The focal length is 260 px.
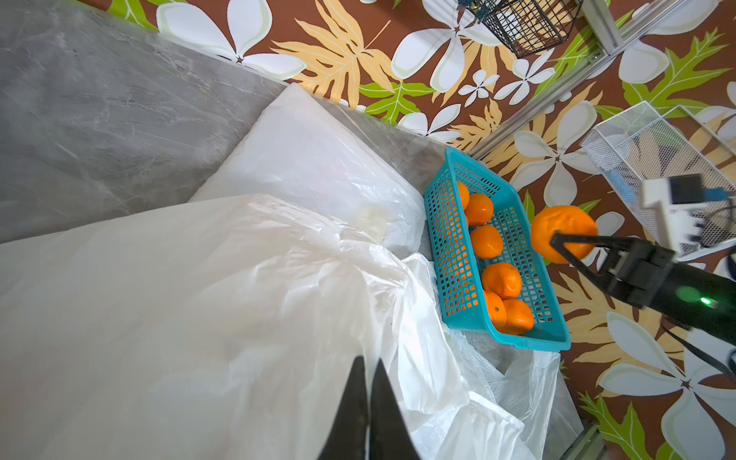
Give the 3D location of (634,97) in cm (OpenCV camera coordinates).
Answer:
(60.4, -27.3, 57.8)

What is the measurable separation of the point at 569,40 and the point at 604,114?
0.606 ft

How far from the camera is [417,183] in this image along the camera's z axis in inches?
23.72

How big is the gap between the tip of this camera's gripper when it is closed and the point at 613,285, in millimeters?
337

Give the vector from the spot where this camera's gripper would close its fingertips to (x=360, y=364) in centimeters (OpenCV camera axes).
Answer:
(-0.2, -0.6, -0.7)

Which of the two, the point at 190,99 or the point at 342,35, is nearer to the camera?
the point at 190,99

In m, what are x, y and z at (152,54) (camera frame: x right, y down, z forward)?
(-0.299, -0.226, 0.359)

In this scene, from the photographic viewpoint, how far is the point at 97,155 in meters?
0.275

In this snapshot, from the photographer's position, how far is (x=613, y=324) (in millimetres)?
580

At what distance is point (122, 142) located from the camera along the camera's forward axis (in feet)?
0.961

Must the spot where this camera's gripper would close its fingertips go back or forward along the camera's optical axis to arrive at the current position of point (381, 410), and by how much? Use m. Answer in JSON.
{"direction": "back", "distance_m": 0.027}

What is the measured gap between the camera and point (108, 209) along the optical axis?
0.261 m

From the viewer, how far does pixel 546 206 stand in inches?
27.78

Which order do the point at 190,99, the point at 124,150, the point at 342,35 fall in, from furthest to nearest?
the point at 342,35 > the point at 190,99 > the point at 124,150

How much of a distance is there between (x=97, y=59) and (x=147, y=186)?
174mm

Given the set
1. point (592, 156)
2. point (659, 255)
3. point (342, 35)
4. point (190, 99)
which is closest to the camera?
point (659, 255)

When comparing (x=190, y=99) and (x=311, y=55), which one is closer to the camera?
(x=190, y=99)

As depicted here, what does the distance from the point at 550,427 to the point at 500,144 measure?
2.295 feet

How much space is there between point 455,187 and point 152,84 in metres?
0.475

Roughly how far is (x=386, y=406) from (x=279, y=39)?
0.546m

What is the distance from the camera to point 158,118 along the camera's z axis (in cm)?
32.7

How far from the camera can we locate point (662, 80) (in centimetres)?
54.6

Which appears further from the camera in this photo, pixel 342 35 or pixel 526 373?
pixel 342 35

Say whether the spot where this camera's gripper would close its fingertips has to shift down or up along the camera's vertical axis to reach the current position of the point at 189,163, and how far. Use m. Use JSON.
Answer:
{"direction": "up", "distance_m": 0.126}

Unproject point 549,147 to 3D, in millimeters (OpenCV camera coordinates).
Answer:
(506, -208, 710)

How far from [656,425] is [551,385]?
33.5 cm

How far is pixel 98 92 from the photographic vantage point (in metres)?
0.302
